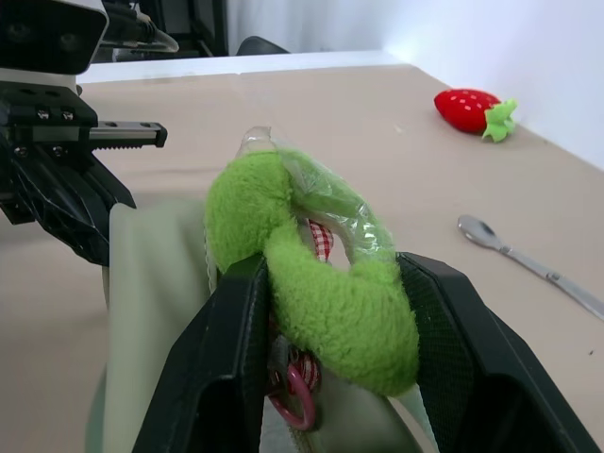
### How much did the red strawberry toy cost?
Can't tell from the photo.

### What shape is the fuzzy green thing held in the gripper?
It is a rounded, curved shape, bent a bit like a hook.

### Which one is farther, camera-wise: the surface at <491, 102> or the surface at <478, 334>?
The surface at <491, 102>

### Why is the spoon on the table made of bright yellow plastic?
The spoon isn't bright yellow; it is silver-coloured and looks metallic.

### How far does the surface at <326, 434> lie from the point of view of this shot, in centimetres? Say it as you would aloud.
Nine centimetres

